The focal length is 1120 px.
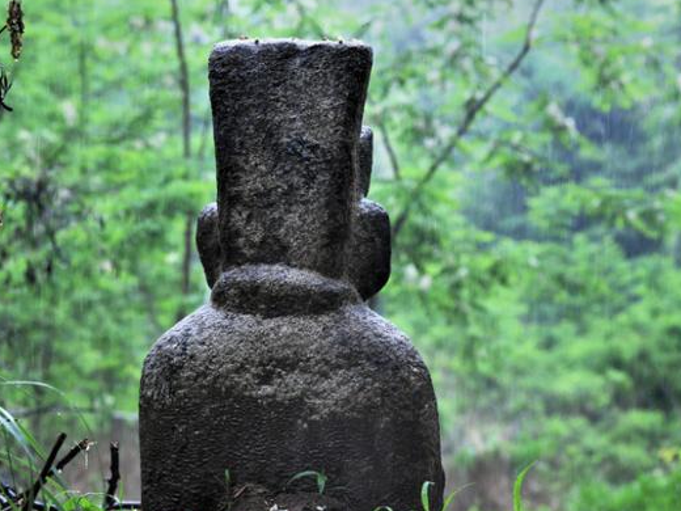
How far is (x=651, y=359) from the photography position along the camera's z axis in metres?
14.4

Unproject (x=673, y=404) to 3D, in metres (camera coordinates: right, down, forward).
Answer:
(4.34, 1.94, 14.61)

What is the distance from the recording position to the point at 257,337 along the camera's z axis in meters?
3.27

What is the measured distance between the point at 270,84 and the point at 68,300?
6948 mm

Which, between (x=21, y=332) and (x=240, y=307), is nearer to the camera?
(x=240, y=307)

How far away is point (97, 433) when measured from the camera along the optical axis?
38.8 feet

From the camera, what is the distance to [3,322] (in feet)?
28.7

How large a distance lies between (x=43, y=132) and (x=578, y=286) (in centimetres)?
471

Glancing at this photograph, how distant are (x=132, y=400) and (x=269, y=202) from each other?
7.94 metres

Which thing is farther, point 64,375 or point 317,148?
point 64,375

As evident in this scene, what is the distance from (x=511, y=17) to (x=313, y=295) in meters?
6.97

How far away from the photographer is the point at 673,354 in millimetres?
14269

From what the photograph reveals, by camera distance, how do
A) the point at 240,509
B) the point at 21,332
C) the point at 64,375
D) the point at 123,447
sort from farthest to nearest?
the point at 123,447 > the point at 64,375 > the point at 21,332 > the point at 240,509

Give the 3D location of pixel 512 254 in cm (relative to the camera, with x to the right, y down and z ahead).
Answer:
(143, -1, 933)

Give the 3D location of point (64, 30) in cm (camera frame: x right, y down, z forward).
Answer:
(-243, -198, 982)

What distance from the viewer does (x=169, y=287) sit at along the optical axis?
11.6 metres

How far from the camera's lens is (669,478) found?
11538 millimetres

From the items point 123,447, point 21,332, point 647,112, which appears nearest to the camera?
point 21,332

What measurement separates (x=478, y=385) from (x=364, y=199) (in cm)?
1167

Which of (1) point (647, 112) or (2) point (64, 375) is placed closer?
(2) point (64, 375)

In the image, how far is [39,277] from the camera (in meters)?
8.82

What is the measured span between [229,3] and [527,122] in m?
2.70

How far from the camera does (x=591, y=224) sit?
52.8ft
